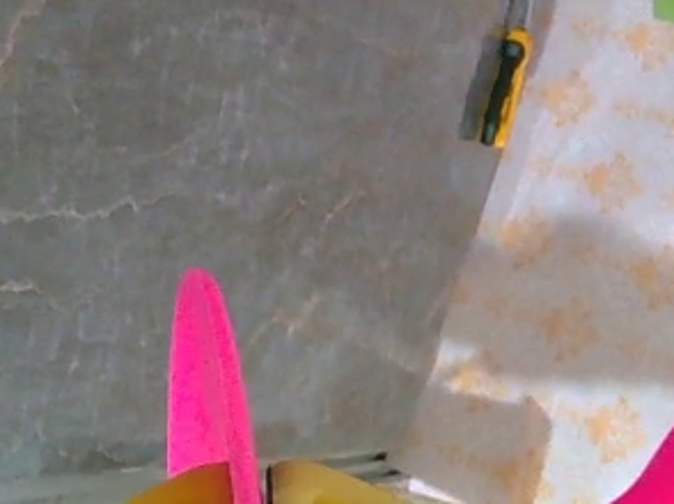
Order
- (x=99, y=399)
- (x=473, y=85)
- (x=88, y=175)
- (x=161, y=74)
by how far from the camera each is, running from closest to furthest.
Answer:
(x=88, y=175) → (x=161, y=74) → (x=99, y=399) → (x=473, y=85)

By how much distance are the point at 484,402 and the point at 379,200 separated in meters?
0.35

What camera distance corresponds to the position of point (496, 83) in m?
0.74

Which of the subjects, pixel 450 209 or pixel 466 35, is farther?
pixel 450 209

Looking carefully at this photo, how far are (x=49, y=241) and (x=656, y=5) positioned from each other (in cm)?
19.7

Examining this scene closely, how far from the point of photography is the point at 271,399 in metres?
0.51

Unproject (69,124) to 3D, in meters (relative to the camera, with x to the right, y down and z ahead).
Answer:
(-0.087, -0.041, 0.286)

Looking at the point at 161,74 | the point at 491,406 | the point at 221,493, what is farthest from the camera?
the point at 491,406

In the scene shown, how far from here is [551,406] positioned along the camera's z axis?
85.1 cm

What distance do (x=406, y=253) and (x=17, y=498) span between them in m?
0.39

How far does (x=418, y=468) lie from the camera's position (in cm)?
88.1

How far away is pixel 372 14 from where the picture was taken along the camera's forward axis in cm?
48.2

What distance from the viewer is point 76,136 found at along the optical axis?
0.955 ft

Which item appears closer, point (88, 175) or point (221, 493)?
point (221, 493)

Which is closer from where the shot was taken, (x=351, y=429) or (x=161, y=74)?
(x=161, y=74)

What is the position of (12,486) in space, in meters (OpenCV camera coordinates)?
(-0.115, 0.083, 0.318)

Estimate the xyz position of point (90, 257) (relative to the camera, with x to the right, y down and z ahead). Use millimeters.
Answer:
(-88, 2, 318)

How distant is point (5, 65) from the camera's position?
0.827 feet

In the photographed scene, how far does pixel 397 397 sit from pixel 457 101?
0.25 meters

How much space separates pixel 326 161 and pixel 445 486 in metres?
0.48

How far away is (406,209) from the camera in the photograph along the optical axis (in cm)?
63.7

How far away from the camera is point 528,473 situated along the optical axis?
850 mm

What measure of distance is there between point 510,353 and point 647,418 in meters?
0.13
